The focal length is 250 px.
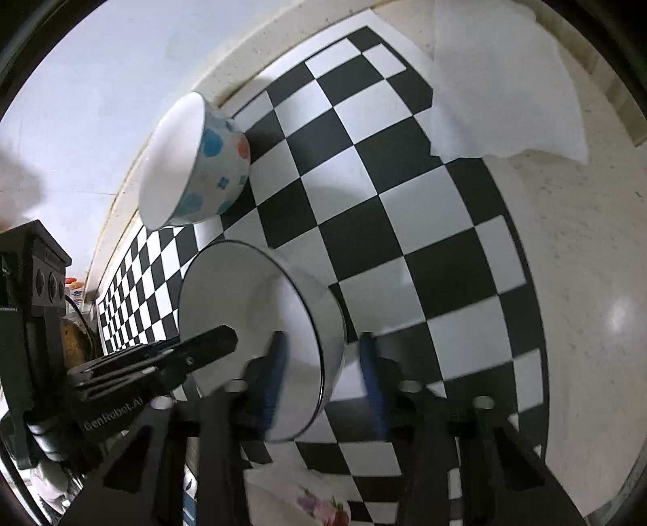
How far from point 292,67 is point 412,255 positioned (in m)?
0.188

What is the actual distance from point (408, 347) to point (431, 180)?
0.094 metres

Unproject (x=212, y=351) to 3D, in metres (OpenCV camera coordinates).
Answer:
(-0.066, 0.046, 0.136)

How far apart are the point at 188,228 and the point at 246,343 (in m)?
0.139

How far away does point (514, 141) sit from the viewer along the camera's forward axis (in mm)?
91

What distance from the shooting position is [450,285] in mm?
120

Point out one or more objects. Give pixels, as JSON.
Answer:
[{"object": "plain light wall", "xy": [93, 81]}, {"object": "floral-patterned dish", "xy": [320, 506]}, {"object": "pale speckled tabletop", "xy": [586, 283]}]

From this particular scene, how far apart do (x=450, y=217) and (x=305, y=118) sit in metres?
0.122

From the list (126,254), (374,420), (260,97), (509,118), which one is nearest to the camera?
(509,118)

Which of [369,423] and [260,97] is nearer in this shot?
[369,423]

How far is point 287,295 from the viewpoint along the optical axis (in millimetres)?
167

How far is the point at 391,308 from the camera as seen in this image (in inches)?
5.36

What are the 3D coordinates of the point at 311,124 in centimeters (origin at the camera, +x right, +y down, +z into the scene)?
(-0.7, -10.6, 15.5)

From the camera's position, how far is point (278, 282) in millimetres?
168

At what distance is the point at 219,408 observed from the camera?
0.222ft

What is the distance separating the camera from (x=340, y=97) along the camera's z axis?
0.143 meters

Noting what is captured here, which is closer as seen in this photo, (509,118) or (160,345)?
(509,118)

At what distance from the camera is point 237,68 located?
6.62 inches
